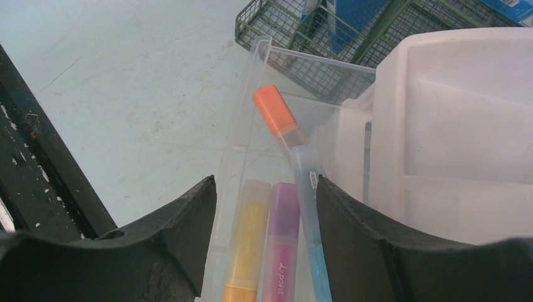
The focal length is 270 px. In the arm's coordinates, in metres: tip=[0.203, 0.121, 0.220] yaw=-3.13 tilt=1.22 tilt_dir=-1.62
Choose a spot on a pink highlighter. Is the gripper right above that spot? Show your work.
Pink highlighter: pixel (283, 217)
Where the gripper would land: (252, 198)
Offset right in the picture ≈ 0.024 m
Offset up in the picture ≈ -0.014 m
Picture right, in the arm's axes = (cos(yaw), sin(yaw)) = (cos(-3.13), sin(-3.13)) = (-1.000, -0.012)
Picture up, in the arm's axes = (-sin(yaw), cos(yaw)) = (0.012, -1.000)
Move = offset right × picture right + offset up × picture up = 0.024 × (-1.000, -0.012) + (-0.014) × (0.012, -1.000) = (-0.024, 0.014) m
Goal = tip + move = (0.203, 0.121) + (-0.024, 0.014) = (0.179, 0.135) m
Distance to move = √((-0.024)² + 0.014²) = 0.028 m
Lined up (within 0.02 m)? 0.028 ≥ 0.02, so no
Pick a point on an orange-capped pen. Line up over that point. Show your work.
Orange-capped pen: pixel (269, 100)
Where the gripper would land: (252, 198)
Offset right in the picture ≈ 0.012 m
Offset up in the picture ≈ 0.081 m
Picture right, in the arm's axes = (cos(yaw), sin(yaw)) = (cos(-3.13), sin(-3.13)) = (-1.000, -0.012)
Picture up, in the arm's axes = (-sin(yaw), cos(yaw)) = (0.012, -1.000)
Move = offset right × picture right + offset up × picture up = 0.012 × (-1.000, -0.012) + 0.081 × (0.012, -1.000) = (-0.011, -0.081) m
Goal = tip + move = (0.203, 0.121) + (-0.011, -0.081) = (0.192, 0.040) m
Distance to move = √((-0.011)² + (-0.081)²) = 0.082 m
Lined up to begin with (within 0.02 m)? 0.082 ≥ 0.02, so no
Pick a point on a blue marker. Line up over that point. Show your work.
Blue marker: pixel (306, 160)
Where the gripper would land: (252, 198)
Offset right in the picture ≈ 0.038 m
Offset up in the picture ≈ 0.027 m
Picture right, in the arm's axes = (cos(yaw), sin(yaw)) = (cos(-3.13), sin(-3.13)) = (-1.000, -0.012)
Picture up, in the arm's axes = (-sin(yaw), cos(yaw)) = (0.012, -1.000)
Move = offset right × picture right + offset up × picture up = 0.038 × (-1.000, -0.012) + 0.027 × (0.012, -1.000) = (-0.038, -0.027) m
Goal = tip + move = (0.203, 0.121) + (-0.038, -0.027) = (0.165, 0.094) m
Distance to move = √((-0.038)² + (-0.027)²) = 0.047 m
Lined up to begin with (within 0.02 m)? 0.047 ≥ 0.02, so no
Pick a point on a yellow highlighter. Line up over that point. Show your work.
Yellow highlighter: pixel (247, 243)
Where the gripper would land: (252, 198)
Offset right in the picture ≈ -0.003 m
Offset up in the picture ≈ -0.033 m
Picture right, in the arm's axes = (cos(yaw), sin(yaw)) = (cos(-3.13), sin(-3.13)) = (-1.000, -0.012)
Picture up, in the arm's axes = (-sin(yaw), cos(yaw)) = (0.012, -1.000)
Move = offset right × picture right + offset up × picture up = -0.003 × (-1.000, -0.012) + (-0.033) × (0.012, -1.000) = (0.003, 0.033) m
Goal = tip + move = (0.203, 0.121) + (0.003, 0.033) = (0.206, 0.154) m
Distance to move = √(0.003² + 0.033²) = 0.033 m
Lined up to begin with (within 0.02 m)? 0.033 ≥ 0.02, so no
